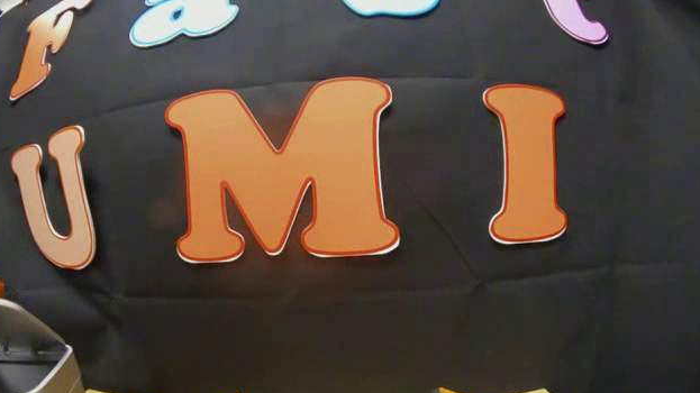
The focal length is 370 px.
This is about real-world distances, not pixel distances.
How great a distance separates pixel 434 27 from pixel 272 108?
1.012 feet

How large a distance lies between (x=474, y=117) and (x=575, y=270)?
0.34 m

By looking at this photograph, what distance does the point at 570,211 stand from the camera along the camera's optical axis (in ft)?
1.72

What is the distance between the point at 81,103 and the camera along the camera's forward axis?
531 millimetres

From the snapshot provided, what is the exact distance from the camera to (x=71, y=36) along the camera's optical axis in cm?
54.1

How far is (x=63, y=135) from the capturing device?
49.9 centimetres

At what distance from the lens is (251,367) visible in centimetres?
52.7

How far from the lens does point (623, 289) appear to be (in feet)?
1.72

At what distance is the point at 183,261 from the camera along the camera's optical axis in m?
0.51

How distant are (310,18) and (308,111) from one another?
0.20 metres

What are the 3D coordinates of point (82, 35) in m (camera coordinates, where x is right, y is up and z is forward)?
(-0.556, 0.427, 0.542)

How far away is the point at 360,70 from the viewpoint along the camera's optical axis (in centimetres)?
52.3

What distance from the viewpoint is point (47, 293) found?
20.24 inches

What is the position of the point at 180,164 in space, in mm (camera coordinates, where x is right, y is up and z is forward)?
(-262, 63, 516)

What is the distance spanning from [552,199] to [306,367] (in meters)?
0.52

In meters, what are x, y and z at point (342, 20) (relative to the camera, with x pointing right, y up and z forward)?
(-0.008, 0.331, 0.530)

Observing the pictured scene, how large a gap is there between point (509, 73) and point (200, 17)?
543 millimetres

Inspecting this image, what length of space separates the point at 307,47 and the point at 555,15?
496 millimetres
